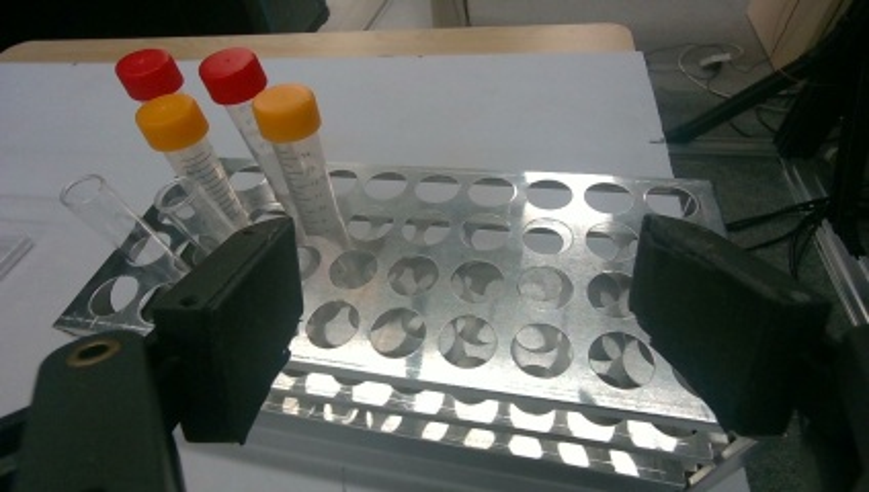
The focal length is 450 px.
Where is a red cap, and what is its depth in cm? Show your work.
Pixel: (230, 68)
Opposite edges: (208, 87), (259, 62)
Apparent size = √((259 - 208)² + (87 - 62)²) = 57 px
Actual size ≈ 2.0 cm
Depth = focal length · actual size / apparent size = 450 · 2.0 / 57 = 15.8 cm
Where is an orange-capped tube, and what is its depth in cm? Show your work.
Pixel: (171, 117)
Opposite edges: (157, 98), (222, 210)
Apparent size = √((222 - 157)² + (210 - 98)²) = 129 px
Actual size ≈ 4.6 cm
Depth = focal length · actual size / apparent size = 450 · 4.6 / 129 = 16.0 cm
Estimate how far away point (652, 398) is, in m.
0.124
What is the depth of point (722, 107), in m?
1.253
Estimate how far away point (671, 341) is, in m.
0.087
